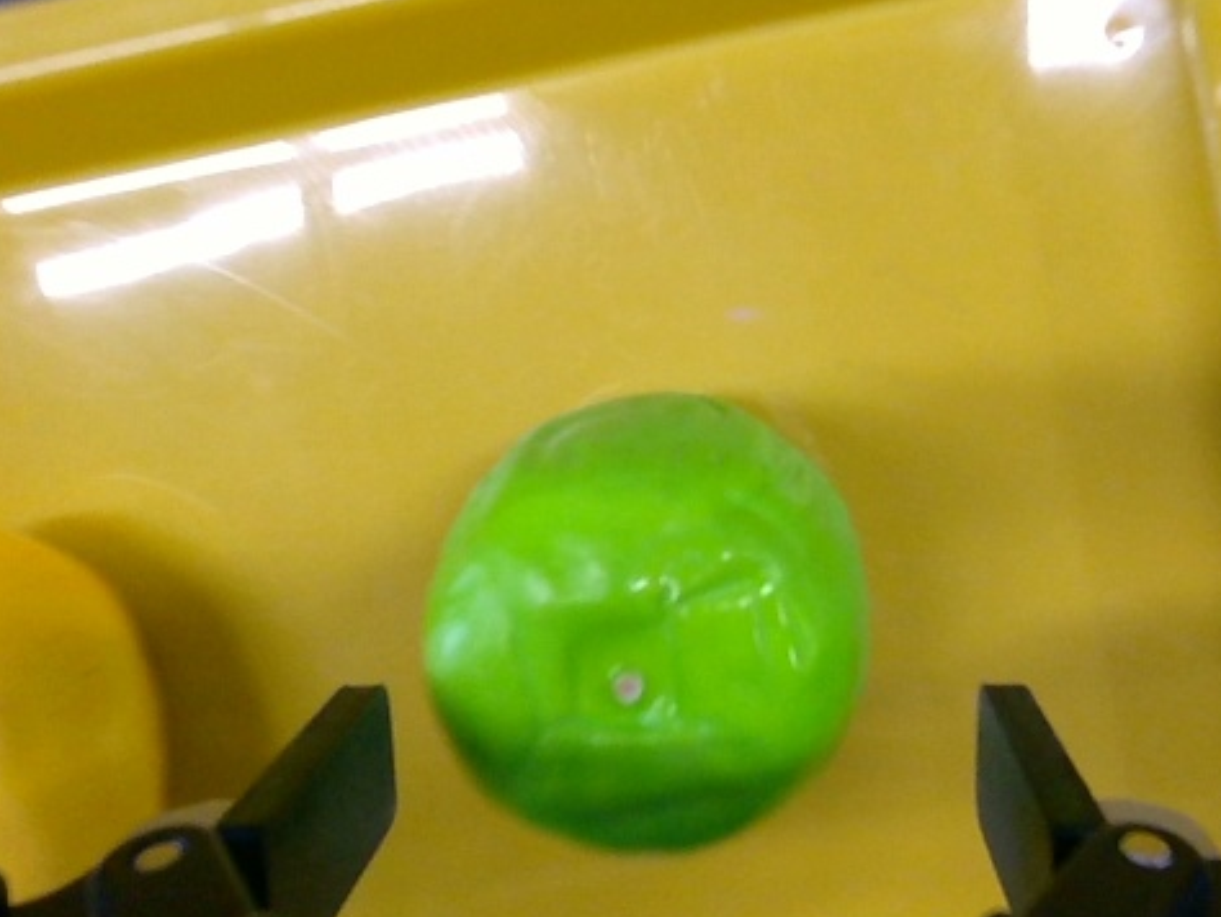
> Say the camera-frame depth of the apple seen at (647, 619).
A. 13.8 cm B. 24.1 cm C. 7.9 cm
A
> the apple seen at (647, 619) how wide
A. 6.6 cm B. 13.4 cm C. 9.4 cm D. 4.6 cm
A
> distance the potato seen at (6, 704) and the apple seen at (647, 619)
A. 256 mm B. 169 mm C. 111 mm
C
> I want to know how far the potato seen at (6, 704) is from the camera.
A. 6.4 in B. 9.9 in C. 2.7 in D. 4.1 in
A
